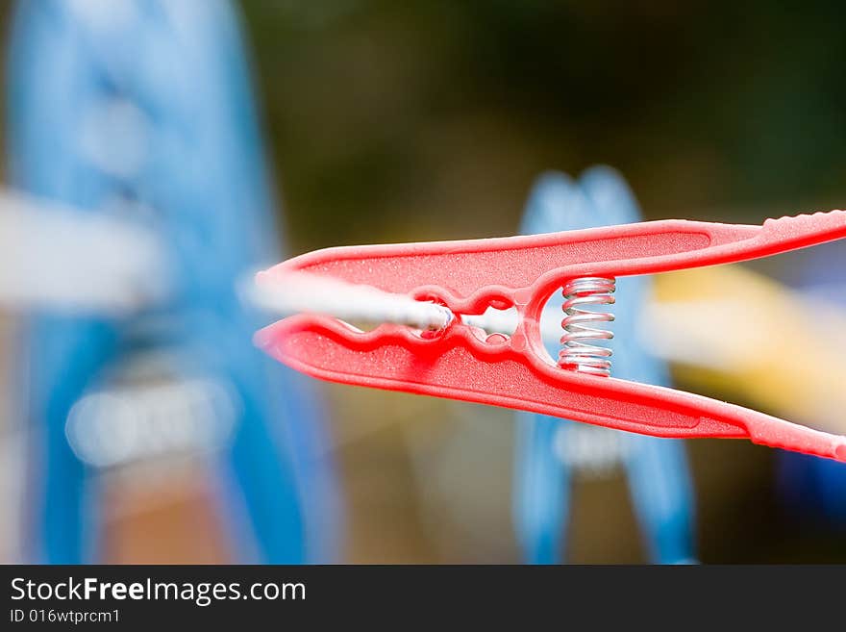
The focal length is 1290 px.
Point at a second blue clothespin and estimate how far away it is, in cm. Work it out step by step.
Pixel: (600, 443)
Edges: (585, 172), (652, 559)
Apparent size = sqrt((652 - 585)**2 + (559 - 172)**2) = 393 px
Real size ~ 8.1 cm
Depth = focal length * real size / apparent size = 1290 * 8.1 / 393 = 26.6 cm
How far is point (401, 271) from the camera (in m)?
0.154
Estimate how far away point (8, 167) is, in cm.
21.6
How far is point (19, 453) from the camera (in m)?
0.216
